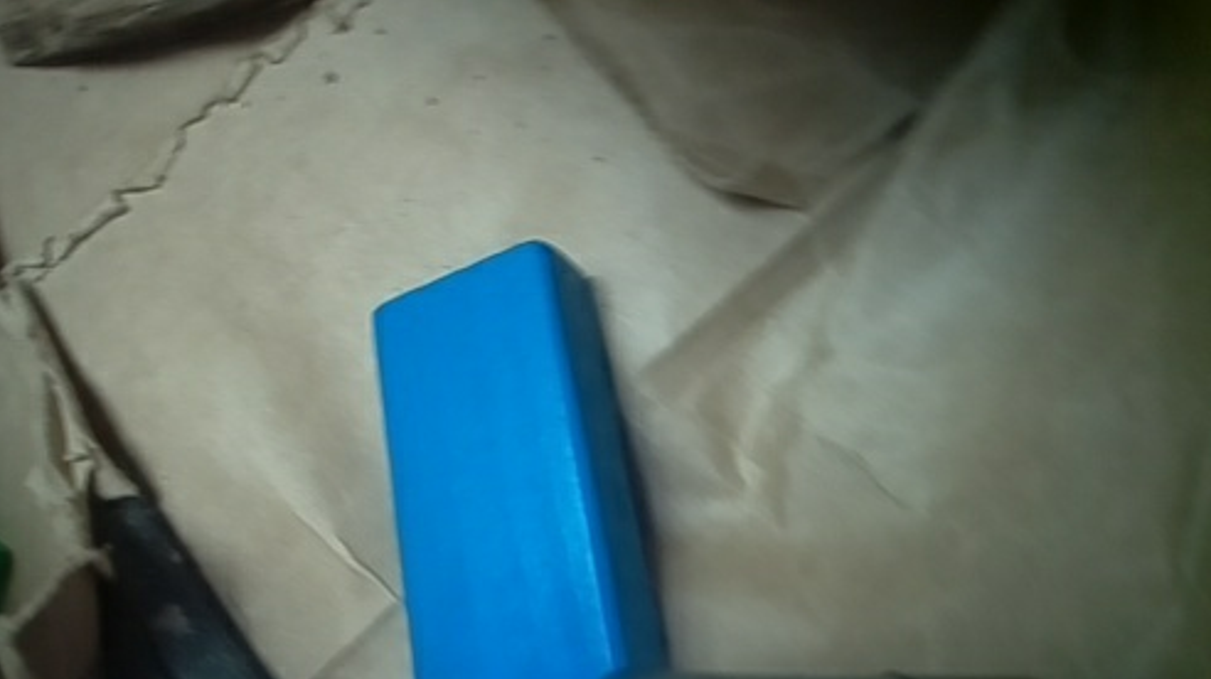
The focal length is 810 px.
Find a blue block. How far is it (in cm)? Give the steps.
Pixel: (523, 547)
Edges: (394, 505), (629, 477)
Size in pixels = sqrt((629 - 394)^2 + (505 - 477)^2) = 237 px
True size ≈ 3.2 cm
Depth = focal length * true size / size in pixels = 810 * 3.2 / 237 = 10.9 cm
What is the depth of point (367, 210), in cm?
13.4
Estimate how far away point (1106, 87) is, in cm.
10.0
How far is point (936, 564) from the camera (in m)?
0.10
